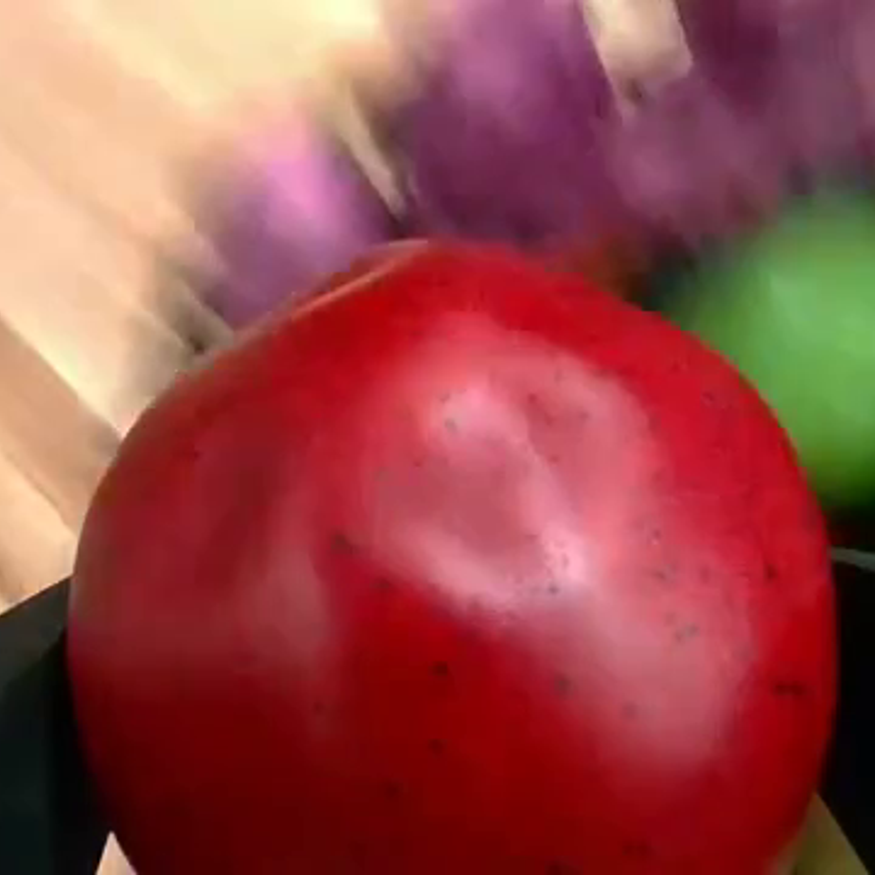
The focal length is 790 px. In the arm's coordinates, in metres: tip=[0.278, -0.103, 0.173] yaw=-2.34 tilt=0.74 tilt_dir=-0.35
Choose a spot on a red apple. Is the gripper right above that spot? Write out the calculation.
Red apple: pixel (460, 560)
Spot straight below the gripper: (442, 570)
Error right in the picture ≈ 0.014 m
Error up in the picture ≈ -0.006 m
Picture right, in the arm's axes = (cos(yaw), sin(yaw)) = (cos(-2.34), sin(-2.34)) = (-0.696, -0.718)
Picture up, in the arm's axes = (-sin(yaw), cos(yaw)) = (0.718, -0.696)
Move = error right · picture right + error up · picture up = 0.014 · (-0.696, -0.718) + (-0.006) · (0.718, -0.696) = (-0.014, -0.006) m
Target = tip + move = (0.278, -0.103) + (-0.014, -0.006) = (0.264, -0.109) m
Length of the move = √((-0.014)² + (-0.006)²) = 0.015 m
Lined up (within 0.02 m)? 0.015 < 0.02, so yes
